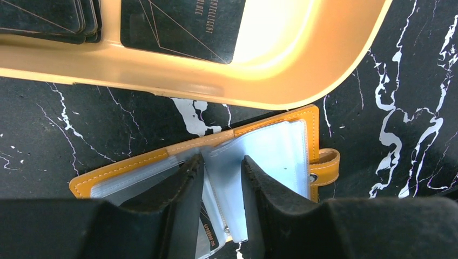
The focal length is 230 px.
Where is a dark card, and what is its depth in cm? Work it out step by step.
Position in the image: (183, 28)
Endpoints: (121, 31), (238, 31)
Size in the image = 238 - 121 = 117 px
True size ≈ 5.4 cm
Depth = focal length * true size / size in the image = 230 * 5.4 / 117 = 10.6 cm
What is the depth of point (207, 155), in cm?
14.8
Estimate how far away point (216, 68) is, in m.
0.121
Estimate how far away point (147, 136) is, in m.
0.136
